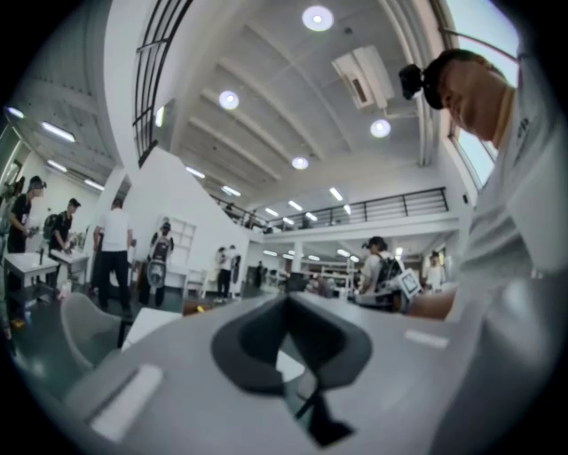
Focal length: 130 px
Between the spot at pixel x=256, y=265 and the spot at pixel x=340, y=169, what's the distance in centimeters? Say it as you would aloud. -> Six hundred sixty centimetres
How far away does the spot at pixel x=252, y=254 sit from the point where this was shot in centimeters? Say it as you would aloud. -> Seven hundred fifty-three centimetres
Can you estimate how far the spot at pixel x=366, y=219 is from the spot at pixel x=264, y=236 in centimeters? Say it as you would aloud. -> Four hundred sixty-eight centimetres
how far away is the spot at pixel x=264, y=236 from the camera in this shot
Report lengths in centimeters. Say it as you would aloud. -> Six hundred seventy-two centimetres
